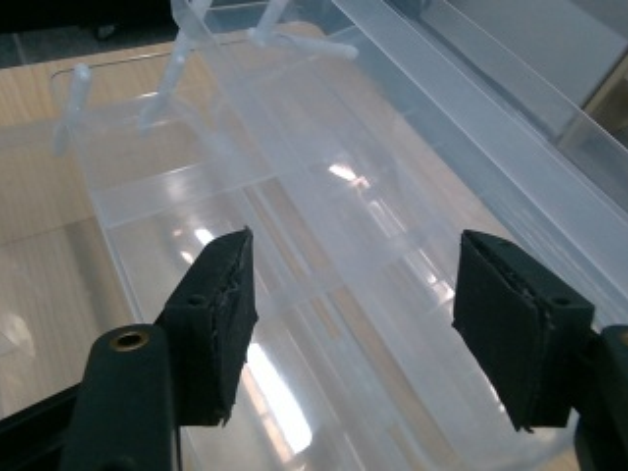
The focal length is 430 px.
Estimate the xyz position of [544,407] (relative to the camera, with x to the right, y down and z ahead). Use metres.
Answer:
(0.040, 0.030, 0.073)

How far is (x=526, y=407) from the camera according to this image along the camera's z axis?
7.4cm

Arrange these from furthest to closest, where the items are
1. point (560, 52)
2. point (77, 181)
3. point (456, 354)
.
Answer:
point (560, 52), point (77, 181), point (456, 354)

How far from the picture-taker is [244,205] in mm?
395

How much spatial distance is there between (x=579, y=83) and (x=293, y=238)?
1254mm

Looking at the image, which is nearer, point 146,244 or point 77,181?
point 146,244

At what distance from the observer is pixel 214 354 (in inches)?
2.81

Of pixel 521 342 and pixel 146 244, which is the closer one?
pixel 521 342

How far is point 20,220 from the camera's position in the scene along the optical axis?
1.160 ft

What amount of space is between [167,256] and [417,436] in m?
0.236

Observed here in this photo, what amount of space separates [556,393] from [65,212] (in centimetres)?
38.9

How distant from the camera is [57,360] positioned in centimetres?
29.5

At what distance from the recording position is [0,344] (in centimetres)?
29.6

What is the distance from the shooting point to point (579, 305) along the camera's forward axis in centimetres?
6.8

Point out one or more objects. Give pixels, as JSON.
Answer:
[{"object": "clear inner tray", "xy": [297, 244]}]

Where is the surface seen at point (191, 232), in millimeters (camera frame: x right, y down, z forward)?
(-106, -3, 370)

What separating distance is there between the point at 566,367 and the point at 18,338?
1.124 ft

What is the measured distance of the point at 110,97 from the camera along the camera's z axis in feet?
1.491
